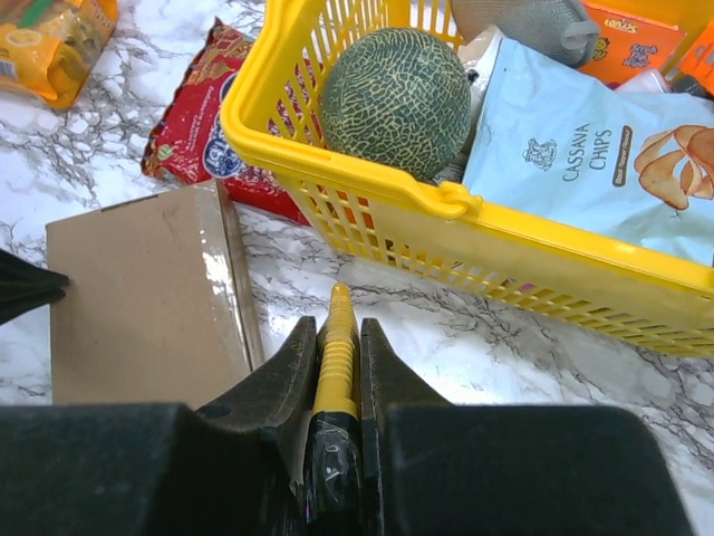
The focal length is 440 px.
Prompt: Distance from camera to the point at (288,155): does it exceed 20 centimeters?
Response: yes

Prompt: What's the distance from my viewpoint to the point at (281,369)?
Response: approx. 9.9 centimeters

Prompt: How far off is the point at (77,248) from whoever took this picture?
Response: approx. 43.0 centimeters

